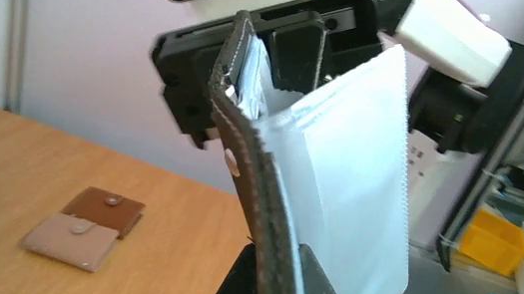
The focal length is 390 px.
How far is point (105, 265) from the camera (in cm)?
56.8
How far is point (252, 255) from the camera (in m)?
0.082
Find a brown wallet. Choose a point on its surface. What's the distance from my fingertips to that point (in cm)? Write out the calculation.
Where the fingertips would meet: at (275, 265), depth ≈ 9.5 cm
Brown wallet: at (109, 209), depth ≈ 64.7 cm
Forward = object depth − fingertip depth = 64.7 − 9.5 = 55.2 cm
Right of the fingertips ≈ -27.3 cm
Down from the fingertips ≈ 10.3 cm
Distance = √(forward² + right² + down²) = √(55.2² + (-27.3)² + 10.3²) = 62.4 cm
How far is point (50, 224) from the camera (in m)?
0.579
